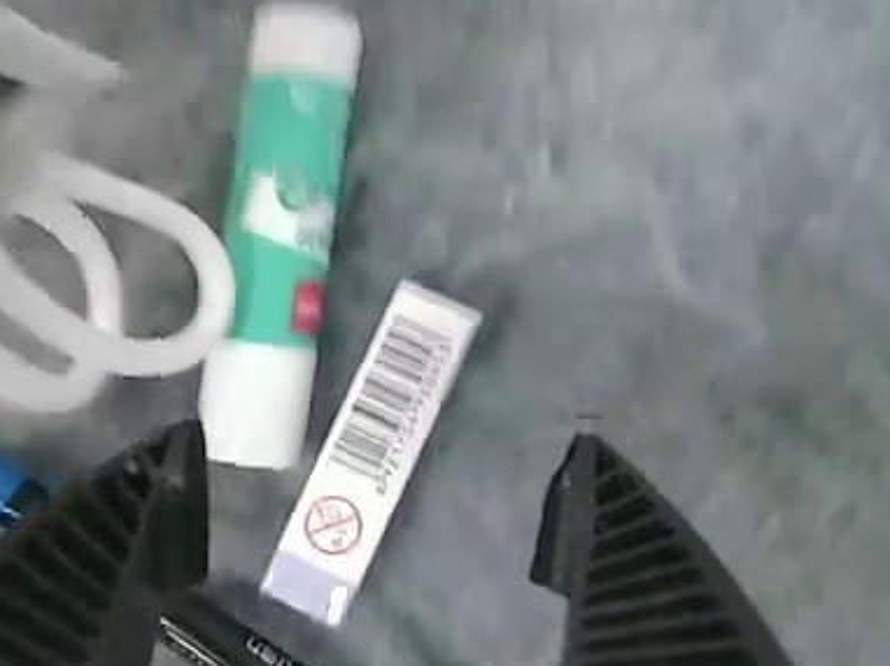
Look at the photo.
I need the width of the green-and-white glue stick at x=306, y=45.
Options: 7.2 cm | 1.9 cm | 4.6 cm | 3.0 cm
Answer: 1.9 cm
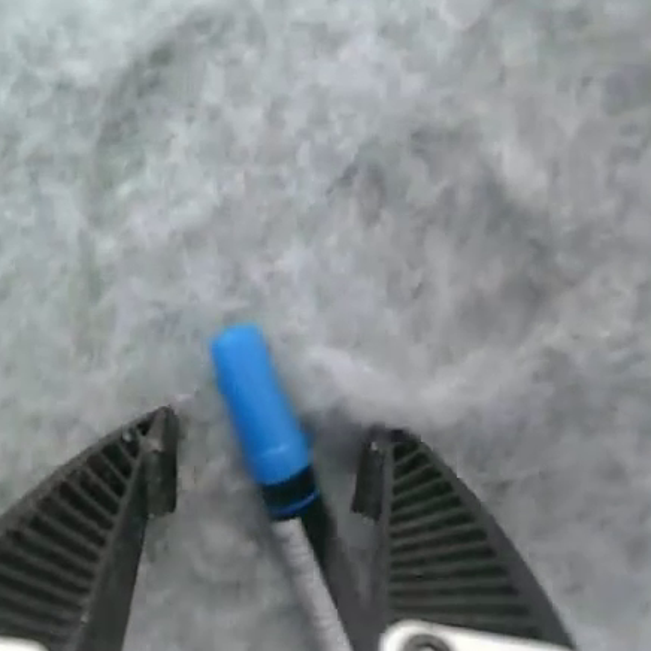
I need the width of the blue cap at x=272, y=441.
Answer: 1.1 cm
